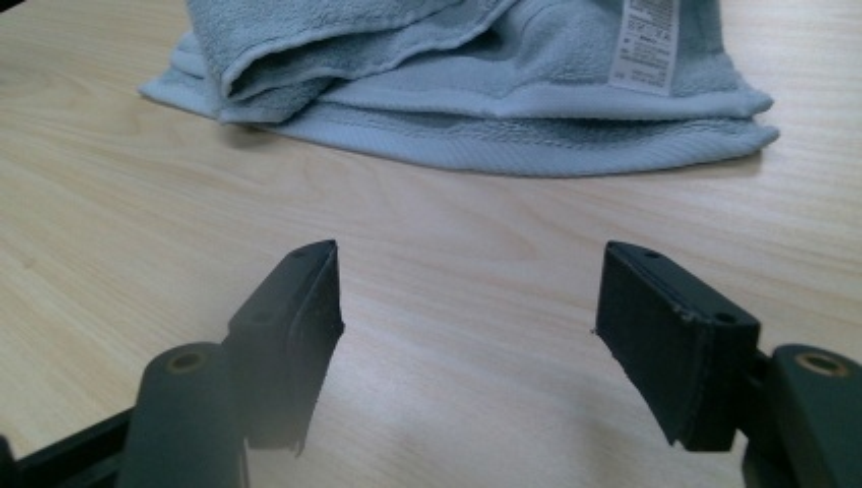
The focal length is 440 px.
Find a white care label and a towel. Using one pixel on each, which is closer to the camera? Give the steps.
White care label: pixel (643, 41), depth ≈ 17.7 cm
Towel: pixel (478, 92), depth ≈ 19.8 cm
Depths: 17.7 < 19.8
Closer to the camera: white care label
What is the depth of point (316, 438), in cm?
13.0
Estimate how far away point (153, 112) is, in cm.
27.0
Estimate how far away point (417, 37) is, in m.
0.227
